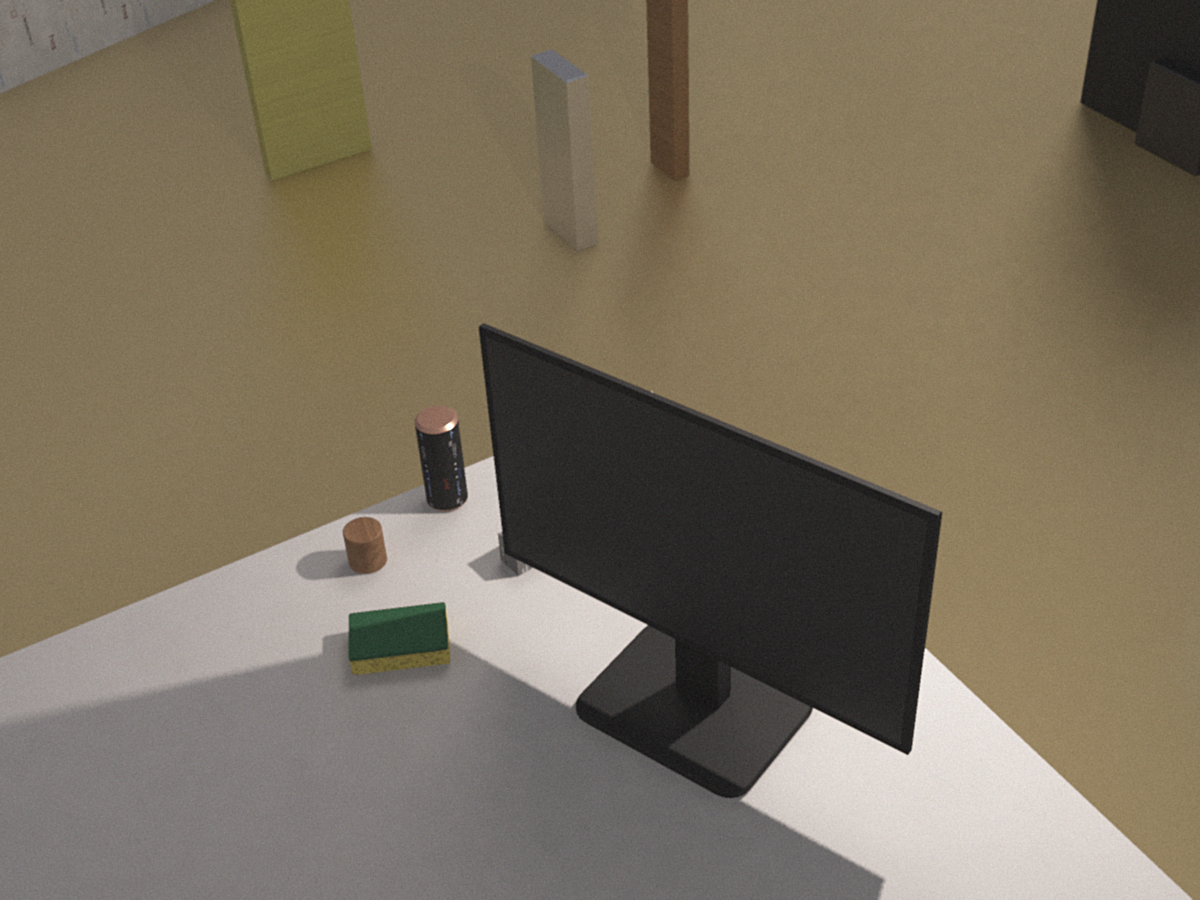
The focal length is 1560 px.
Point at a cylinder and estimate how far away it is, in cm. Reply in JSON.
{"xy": [365, 545], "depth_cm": 185.1}
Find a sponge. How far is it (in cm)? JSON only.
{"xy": [399, 638], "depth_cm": 175.7}
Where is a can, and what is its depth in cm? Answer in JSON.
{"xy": [441, 458], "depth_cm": 190.2}
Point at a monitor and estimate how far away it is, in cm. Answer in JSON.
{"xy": [710, 567], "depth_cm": 153.7}
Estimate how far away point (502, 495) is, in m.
1.692
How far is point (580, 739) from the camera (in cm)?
167.1
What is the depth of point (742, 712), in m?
1.677
